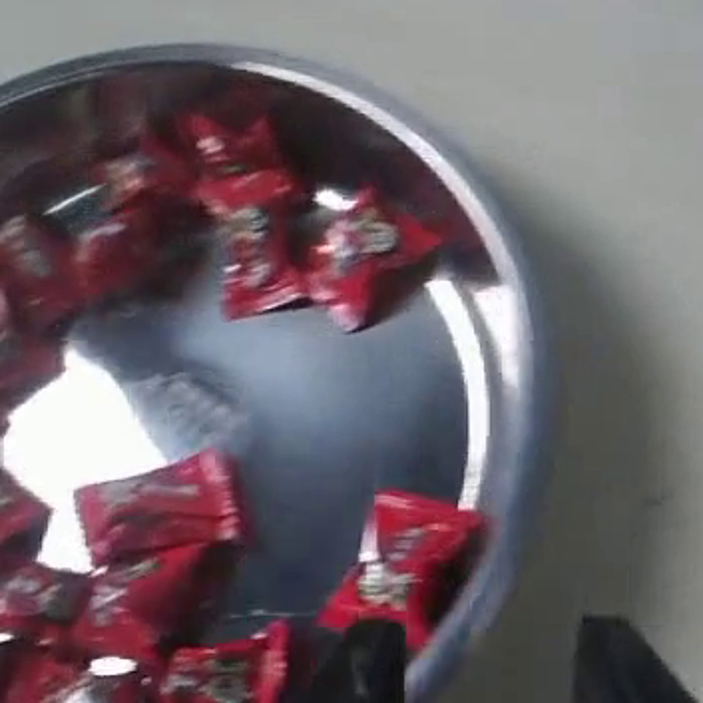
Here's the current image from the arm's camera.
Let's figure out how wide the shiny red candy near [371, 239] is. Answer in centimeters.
Looks like 2.5 cm.
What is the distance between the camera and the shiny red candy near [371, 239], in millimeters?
Around 297 mm.
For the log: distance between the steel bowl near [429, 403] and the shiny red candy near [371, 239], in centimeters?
It's about 5.3 cm.
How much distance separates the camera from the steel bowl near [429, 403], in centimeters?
I'd say 29.2 cm.
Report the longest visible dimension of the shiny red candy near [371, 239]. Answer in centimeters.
It's about 3.7 cm long.
